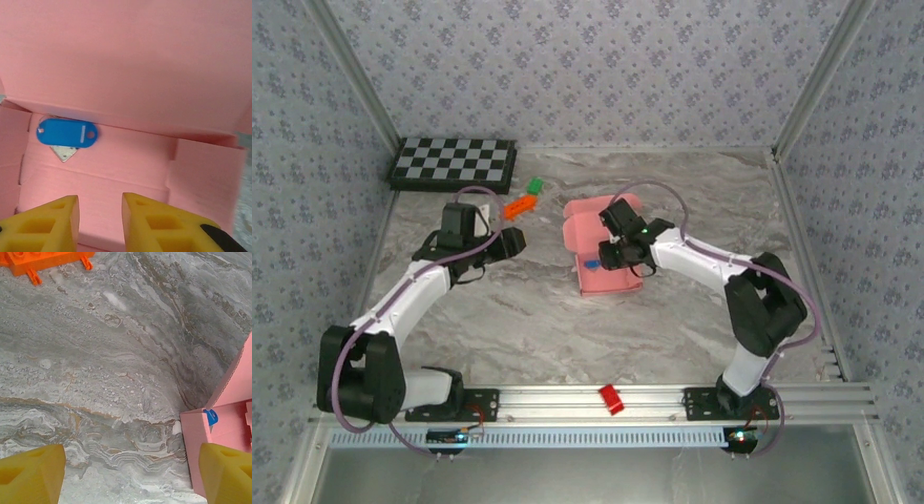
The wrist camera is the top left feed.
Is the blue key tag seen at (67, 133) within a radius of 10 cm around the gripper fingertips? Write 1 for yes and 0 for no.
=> 1
